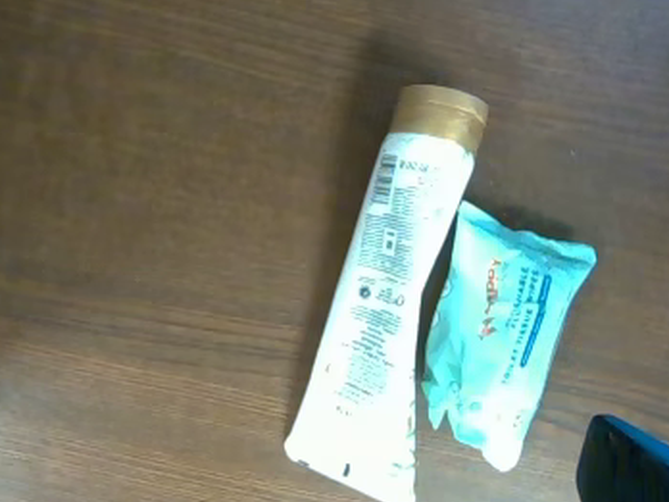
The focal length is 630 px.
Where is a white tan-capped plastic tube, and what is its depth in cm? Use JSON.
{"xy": [354, 427], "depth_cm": 32.4}
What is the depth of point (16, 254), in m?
0.35
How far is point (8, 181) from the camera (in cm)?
35.3
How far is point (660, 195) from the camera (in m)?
0.36
